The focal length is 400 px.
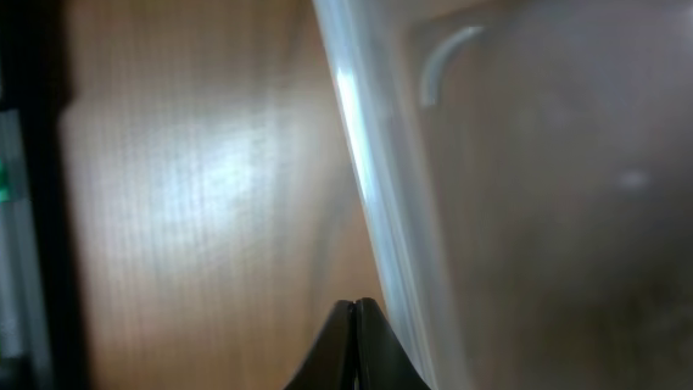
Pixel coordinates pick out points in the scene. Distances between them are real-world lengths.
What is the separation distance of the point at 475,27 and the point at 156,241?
0.184 metres

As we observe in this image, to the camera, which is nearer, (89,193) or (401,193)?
(401,193)

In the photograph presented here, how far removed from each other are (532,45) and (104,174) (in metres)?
0.216

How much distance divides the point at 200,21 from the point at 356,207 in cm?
11.8

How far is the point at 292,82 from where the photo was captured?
0.183m

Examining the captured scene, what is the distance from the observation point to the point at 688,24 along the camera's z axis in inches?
5.93

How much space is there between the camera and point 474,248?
174 mm

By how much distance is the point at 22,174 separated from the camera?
198mm

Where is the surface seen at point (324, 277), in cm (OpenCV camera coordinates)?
(-1.0, 3.9, 18.8)

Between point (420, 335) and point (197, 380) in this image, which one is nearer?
point (420, 335)

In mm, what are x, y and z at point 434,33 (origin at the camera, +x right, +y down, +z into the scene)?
(38, -70, 169)

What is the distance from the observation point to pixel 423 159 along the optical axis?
175 mm

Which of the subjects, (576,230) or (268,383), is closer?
(576,230)

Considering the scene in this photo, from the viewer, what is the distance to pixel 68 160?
0.210m

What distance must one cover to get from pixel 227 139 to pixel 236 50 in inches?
1.68

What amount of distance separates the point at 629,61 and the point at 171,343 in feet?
0.817

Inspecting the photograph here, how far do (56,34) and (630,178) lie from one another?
0.283 meters

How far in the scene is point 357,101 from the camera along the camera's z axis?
17.8 cm

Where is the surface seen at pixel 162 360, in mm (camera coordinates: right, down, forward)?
(-97, 87, 209)

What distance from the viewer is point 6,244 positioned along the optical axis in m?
0.201

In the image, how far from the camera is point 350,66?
177 mm
